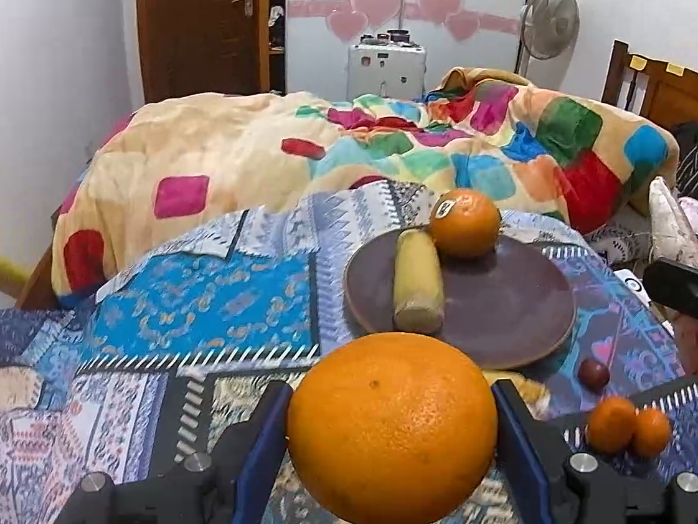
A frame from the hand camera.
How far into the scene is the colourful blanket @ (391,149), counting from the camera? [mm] Maybe 695 mm.
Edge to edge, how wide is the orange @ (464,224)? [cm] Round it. Maybe 7 cm.
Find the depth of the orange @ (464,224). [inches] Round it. That's 13 in.
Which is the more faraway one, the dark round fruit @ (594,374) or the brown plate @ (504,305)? The brown plate is further away.
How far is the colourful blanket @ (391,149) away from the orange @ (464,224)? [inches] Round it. Close to 17 in.
